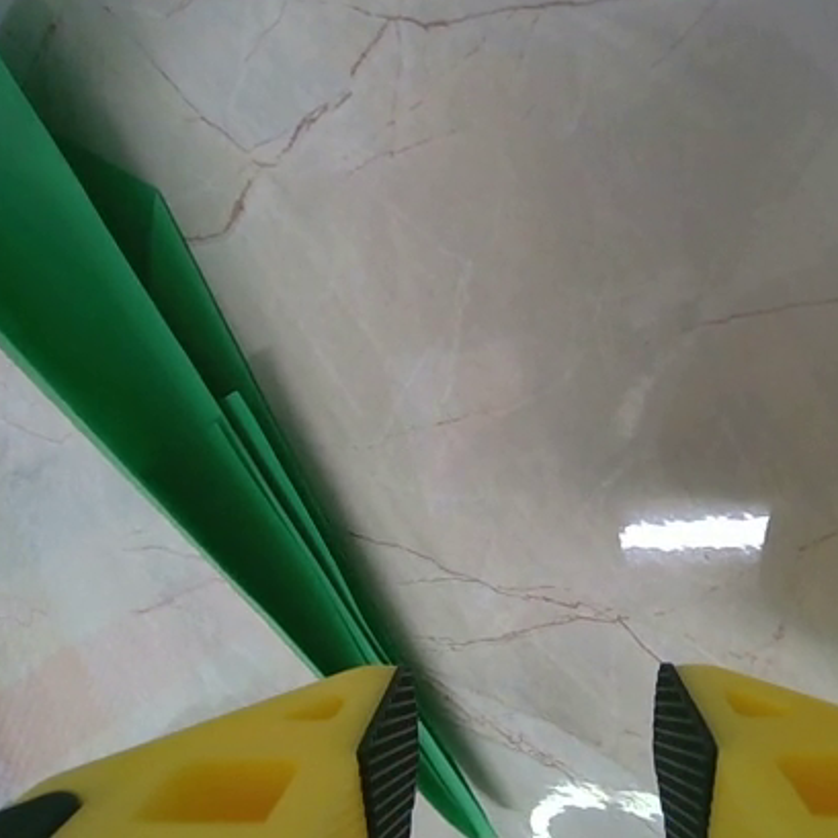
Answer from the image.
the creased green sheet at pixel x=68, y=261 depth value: 13 cm.
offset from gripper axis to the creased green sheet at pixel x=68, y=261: Left: 8 cm, then up: 3 cm.
